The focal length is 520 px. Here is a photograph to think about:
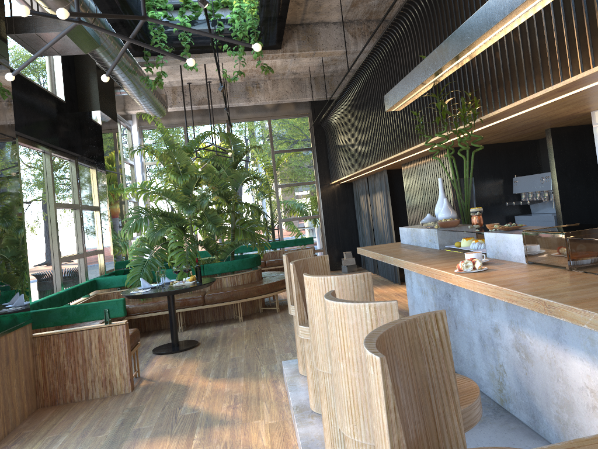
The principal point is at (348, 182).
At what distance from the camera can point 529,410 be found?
280 cm

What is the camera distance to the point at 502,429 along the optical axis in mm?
2828

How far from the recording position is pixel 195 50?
7803 mm

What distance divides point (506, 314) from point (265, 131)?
9.98 m

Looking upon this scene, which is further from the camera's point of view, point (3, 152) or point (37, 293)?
point (37, 293)

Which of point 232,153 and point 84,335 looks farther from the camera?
point 232,153

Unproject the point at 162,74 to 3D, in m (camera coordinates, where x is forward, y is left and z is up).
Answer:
(7.13, 2.56, 1.49)

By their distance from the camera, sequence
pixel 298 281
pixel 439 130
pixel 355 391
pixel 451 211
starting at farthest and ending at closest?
pixel 439 130
pixel 451 211
pixel 298 281
pixel 355 391

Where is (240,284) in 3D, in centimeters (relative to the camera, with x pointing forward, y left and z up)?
(782, 163, -153)

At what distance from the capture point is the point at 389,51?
660 cm

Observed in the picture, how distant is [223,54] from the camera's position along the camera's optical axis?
8049mm

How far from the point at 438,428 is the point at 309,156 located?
36.7ft

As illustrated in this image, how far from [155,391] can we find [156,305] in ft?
8.40

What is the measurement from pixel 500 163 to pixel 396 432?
18.8ft

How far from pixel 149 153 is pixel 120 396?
4.20 metres

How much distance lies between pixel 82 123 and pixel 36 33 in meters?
3.10

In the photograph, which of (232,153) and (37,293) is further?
(232,153)

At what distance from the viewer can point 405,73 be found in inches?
241

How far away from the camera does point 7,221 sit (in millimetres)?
4364

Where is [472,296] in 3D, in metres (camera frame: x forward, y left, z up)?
(3.40, -0.81, -0.74)

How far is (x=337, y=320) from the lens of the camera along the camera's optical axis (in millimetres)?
1839

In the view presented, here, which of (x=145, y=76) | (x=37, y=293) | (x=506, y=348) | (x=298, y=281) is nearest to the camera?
(x=506, y=348)

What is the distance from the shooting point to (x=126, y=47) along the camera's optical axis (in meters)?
3.70
